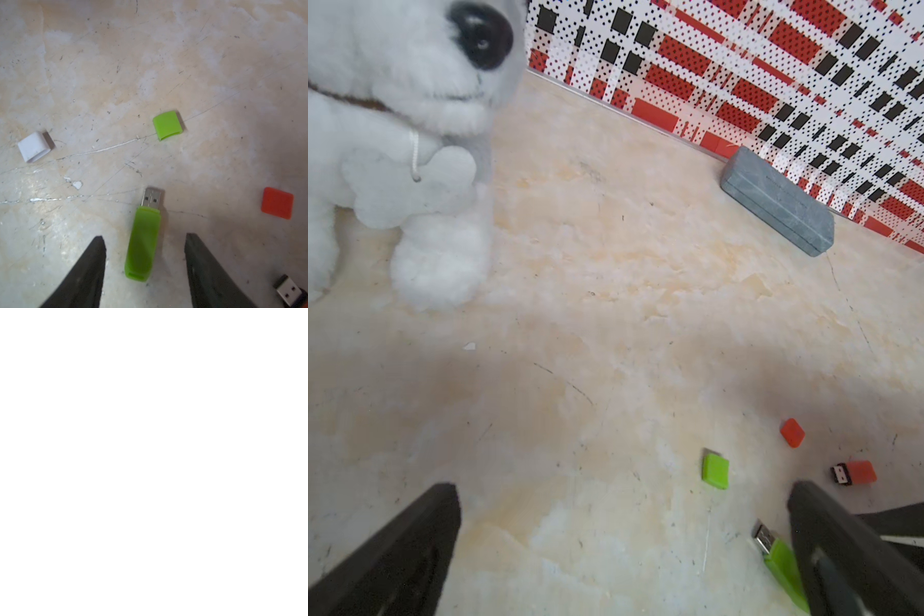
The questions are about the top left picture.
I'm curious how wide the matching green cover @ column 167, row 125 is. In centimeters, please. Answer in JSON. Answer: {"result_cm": 1.9}
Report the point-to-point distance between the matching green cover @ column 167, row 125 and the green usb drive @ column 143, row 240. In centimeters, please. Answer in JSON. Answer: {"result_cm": 7.9}
